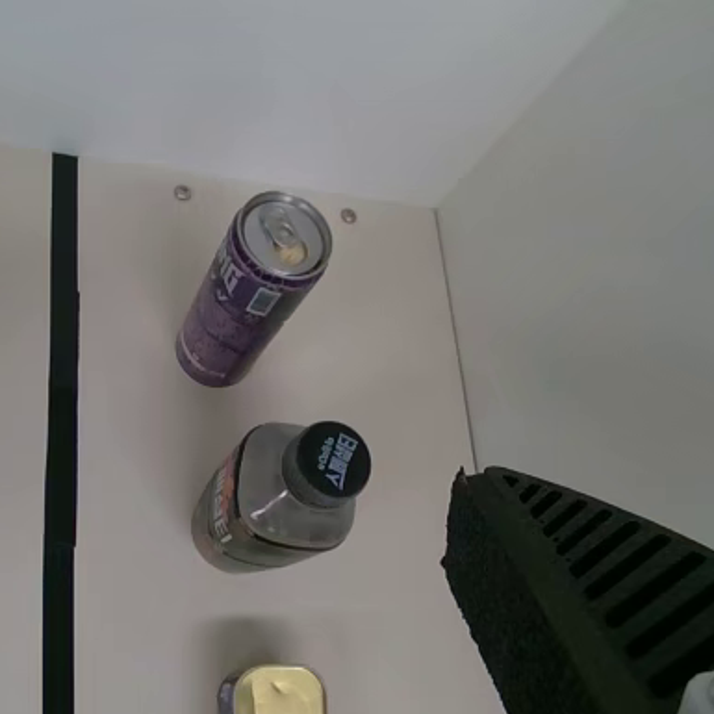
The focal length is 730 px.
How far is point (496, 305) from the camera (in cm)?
55.5
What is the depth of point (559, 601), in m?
0.079
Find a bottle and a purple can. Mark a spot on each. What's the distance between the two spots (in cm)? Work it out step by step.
Bottle: pixel (277, 501), depth ~ 36.0 cm
Purple can: pixel (277, 245), depth ~ 38.9 cm
Gap in the image plane ~ 13.4 cm
Depth gap = 38.9 - 36.0 = 2.9 cm
Distance = sqrt(gap in the image plane**2 + depth gap**2) = sqrt(13.4**2 + 2.9**2) = 13.7 cm
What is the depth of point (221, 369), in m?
0.492
